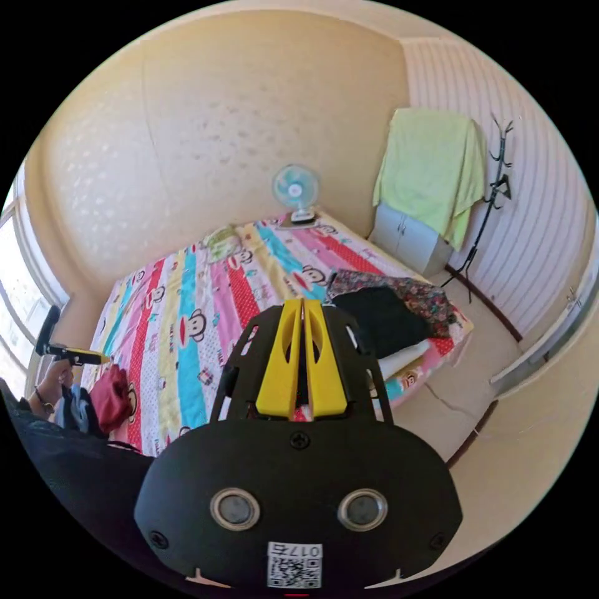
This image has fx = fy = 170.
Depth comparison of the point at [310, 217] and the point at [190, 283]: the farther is the point at [310, 217].
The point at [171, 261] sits 1.080 m from the camera.
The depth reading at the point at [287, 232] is 1.082 m.
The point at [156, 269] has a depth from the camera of 1.048 m.
